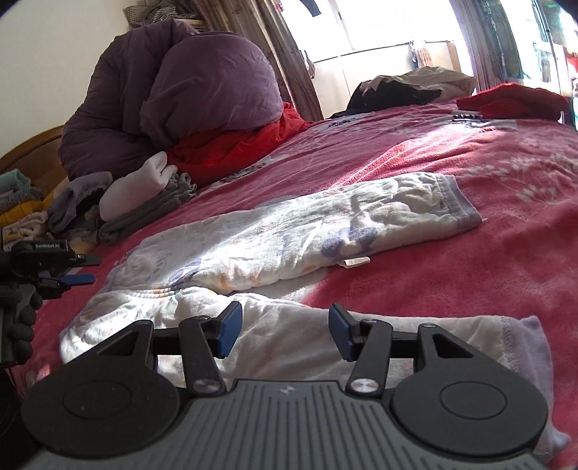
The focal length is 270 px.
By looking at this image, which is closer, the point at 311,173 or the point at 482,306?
the point at 482,306

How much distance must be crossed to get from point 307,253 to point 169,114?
2.117 feet

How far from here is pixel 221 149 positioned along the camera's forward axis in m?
0.690

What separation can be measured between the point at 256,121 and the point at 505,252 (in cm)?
72.7

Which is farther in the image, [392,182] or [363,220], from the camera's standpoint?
[392,182]

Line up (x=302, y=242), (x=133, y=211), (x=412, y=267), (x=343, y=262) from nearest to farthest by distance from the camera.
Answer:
(x=412, y=267)
(x=343, y=262)
(x=302, y=242)
(x=133, y=211)

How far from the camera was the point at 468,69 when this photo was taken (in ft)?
4.594

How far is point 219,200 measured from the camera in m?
0.498

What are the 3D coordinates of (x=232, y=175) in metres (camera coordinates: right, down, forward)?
(-0.138, -0.178, 0.676)

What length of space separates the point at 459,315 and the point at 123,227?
2.098 feet

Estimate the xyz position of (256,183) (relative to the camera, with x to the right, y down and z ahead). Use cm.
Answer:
(-5.4, -11.5, 50.4)

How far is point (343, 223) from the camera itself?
0.252 m

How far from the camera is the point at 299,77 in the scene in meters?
1.909

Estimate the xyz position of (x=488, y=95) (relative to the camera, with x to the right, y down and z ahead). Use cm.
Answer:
(54.0, -39.2, 47.5)

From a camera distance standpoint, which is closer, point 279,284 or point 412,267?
point 412,267

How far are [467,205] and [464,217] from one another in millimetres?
22

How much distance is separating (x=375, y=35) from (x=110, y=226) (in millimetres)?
3541

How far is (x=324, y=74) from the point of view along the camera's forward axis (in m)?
2.898

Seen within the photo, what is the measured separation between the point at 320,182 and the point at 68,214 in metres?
0.591

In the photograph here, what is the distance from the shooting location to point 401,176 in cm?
27.6

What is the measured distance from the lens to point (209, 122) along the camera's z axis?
64.9 cm

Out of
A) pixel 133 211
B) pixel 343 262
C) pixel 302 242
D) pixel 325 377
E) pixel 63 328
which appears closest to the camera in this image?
pixel 325 377

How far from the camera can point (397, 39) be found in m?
2.383
